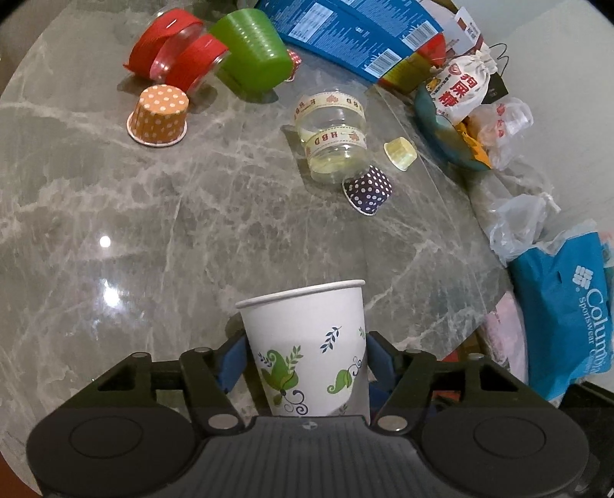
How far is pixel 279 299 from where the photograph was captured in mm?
115

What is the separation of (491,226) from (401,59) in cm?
38.0

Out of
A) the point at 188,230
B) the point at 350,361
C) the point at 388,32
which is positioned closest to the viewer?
the point at 350,361

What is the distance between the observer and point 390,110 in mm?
458

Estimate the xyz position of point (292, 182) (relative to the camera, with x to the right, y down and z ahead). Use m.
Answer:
(-0.011, -0.074, 0.231)

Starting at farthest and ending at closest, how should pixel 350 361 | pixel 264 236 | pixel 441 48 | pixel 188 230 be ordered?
pixel 441 48 → pixel 264 236 → pixel 188 230 → pixel 350 361

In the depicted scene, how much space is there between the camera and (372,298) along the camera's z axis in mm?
238

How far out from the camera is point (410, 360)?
103 mm

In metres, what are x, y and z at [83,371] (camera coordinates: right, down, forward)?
(-0.110, 0.049, 0.103)

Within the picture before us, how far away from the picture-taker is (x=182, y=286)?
15.1 centimetres

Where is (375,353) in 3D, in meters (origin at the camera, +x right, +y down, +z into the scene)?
(0.032, 0.039, 0.127)

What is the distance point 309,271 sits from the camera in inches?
8.20

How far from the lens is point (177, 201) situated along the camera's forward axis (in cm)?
16.6

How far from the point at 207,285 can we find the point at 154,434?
117 millimetres

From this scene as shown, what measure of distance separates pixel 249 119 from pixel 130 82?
0.118 m

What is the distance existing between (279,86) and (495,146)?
1.506 ft

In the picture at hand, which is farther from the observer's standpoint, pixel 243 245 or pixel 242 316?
pixel 243 245

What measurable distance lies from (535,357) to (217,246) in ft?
2.260

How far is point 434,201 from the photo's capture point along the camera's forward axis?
1.319 feet

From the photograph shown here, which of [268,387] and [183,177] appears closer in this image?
[268,387]

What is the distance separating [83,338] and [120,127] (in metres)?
0.146

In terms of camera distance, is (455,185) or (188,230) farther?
(455,185)

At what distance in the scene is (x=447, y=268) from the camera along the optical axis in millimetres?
346
